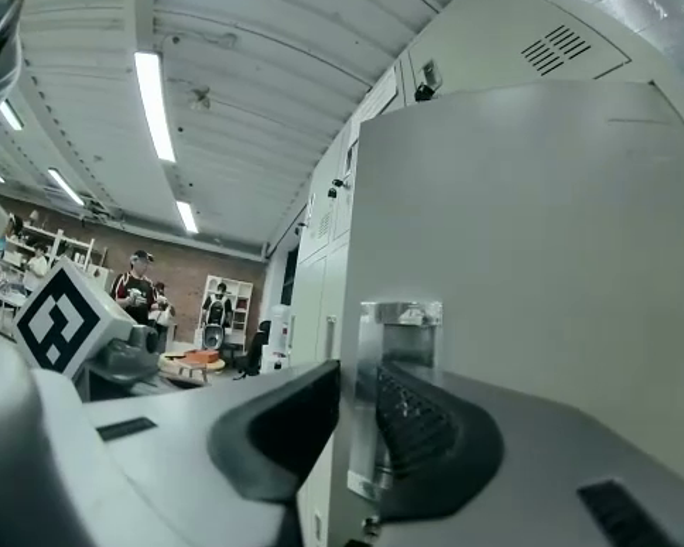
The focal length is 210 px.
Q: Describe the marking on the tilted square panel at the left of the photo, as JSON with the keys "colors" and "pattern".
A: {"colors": ["black", "white"], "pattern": "blocky fiducial-style marker"}
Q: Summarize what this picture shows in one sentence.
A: A gripper's two dark-tipped fingers are at the handle of an open pale cabinet door, with people and shelves in the background of a large room.
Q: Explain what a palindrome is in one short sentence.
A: A palindrome is a word or phrase that reads the same forwards and backwards.
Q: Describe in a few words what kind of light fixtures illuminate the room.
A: Long, bright ceiling tube lights
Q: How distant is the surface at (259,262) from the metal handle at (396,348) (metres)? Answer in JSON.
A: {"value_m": 5.07}
